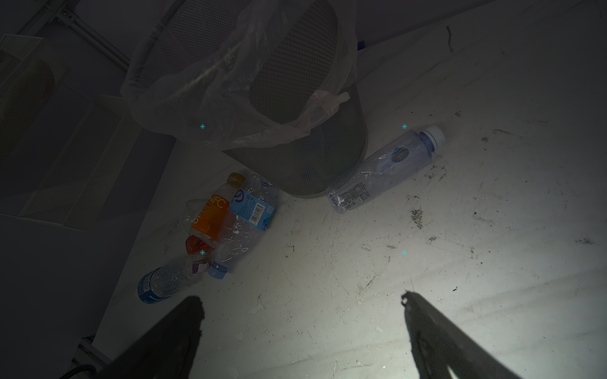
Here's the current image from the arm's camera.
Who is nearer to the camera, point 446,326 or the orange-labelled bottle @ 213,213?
point 446,326
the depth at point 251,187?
416 mm
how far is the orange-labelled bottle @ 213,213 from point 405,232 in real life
340 mm
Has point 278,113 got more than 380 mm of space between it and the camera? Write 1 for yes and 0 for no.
0
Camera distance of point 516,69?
323 mm
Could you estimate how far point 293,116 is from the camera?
219 mm
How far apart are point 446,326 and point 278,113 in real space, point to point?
182 mm
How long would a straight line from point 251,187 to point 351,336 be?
280 mm
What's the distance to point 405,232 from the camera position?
307 mm
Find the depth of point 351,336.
287 mm
